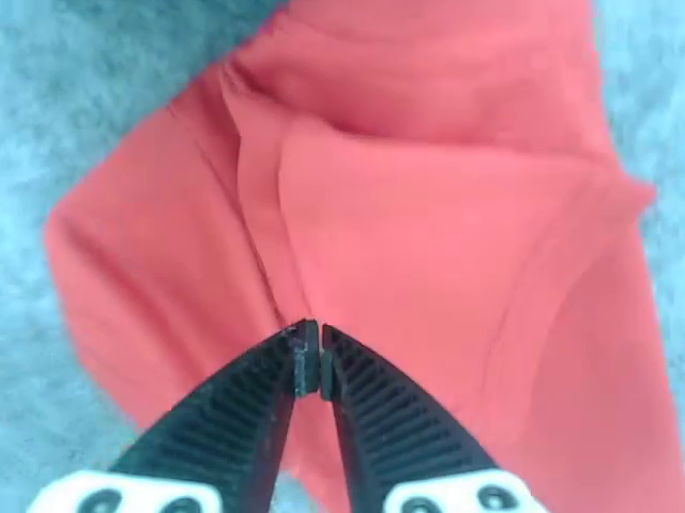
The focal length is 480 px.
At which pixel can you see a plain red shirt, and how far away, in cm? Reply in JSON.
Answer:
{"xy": [428, 214], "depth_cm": 16.6}

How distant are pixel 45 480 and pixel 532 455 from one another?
0.201m

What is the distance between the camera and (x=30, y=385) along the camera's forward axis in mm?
184

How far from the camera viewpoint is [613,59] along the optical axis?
0.499ft

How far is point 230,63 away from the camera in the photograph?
14.6 cm

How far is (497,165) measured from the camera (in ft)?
0.527

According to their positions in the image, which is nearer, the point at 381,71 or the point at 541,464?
the point at 381,71

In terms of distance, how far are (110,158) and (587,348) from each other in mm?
184

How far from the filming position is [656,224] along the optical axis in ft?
0.567

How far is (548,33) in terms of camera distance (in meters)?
0.147

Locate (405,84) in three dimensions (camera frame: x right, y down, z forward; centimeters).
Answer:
(2.1, -5.3, 15.2)

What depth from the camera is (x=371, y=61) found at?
5.85 inches

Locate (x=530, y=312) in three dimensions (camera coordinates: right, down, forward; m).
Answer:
(0.072, 0.022, 0.183)

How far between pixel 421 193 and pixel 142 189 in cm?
9.1

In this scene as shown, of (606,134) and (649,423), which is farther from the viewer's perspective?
(649,423)

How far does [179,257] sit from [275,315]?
39 millimetres

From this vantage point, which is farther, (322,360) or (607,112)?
(607,112)

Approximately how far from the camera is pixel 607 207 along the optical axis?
0.549 feet
